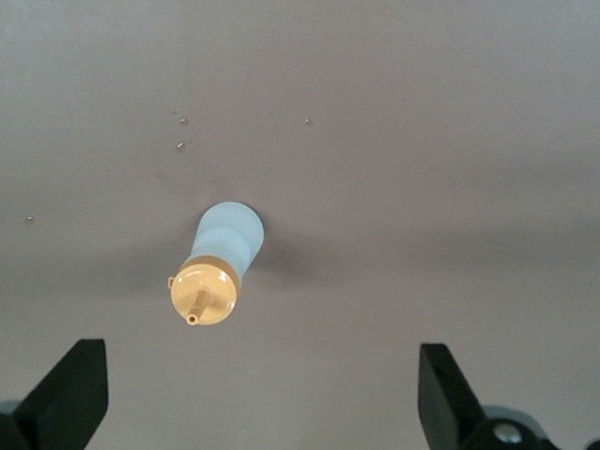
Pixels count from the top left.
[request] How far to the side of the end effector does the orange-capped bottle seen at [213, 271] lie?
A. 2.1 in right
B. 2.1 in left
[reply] B
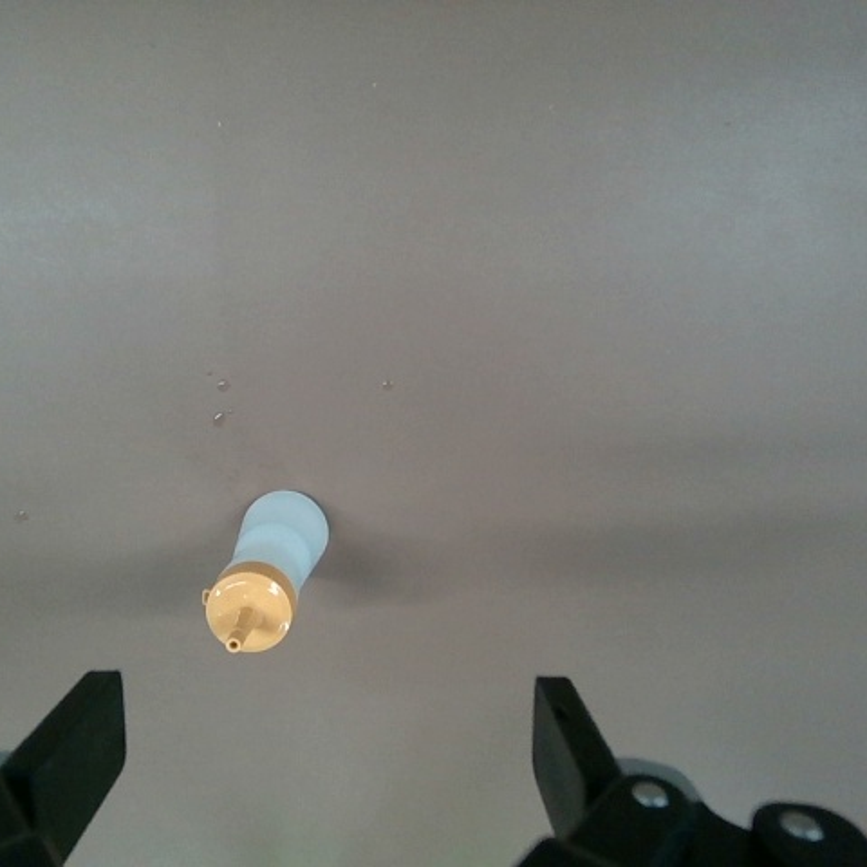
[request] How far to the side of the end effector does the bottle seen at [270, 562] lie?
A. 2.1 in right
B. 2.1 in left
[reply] B
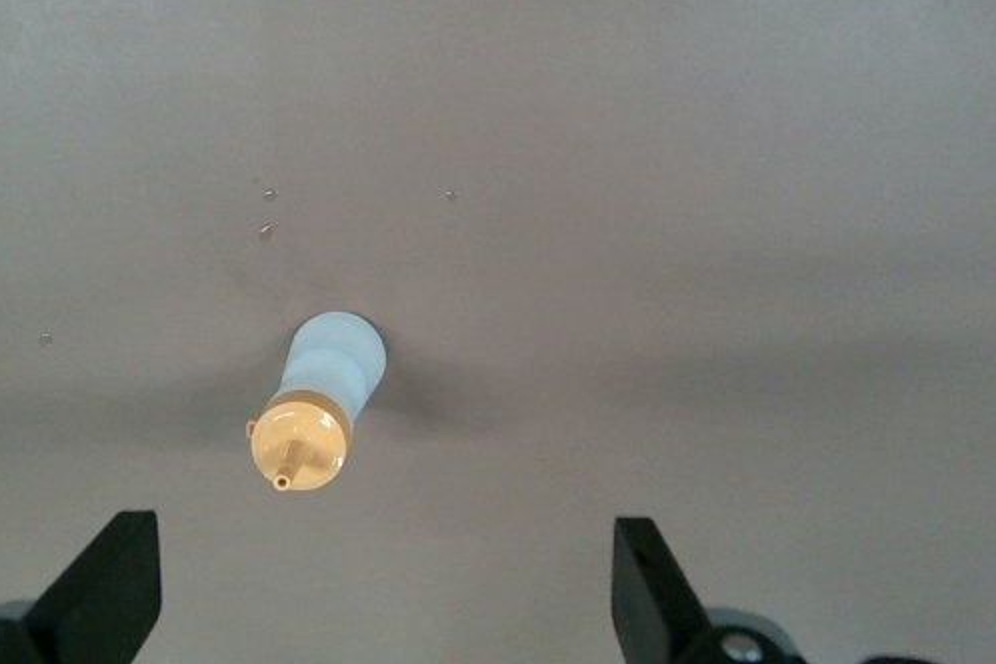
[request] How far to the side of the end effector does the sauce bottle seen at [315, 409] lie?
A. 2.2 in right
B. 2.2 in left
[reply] B
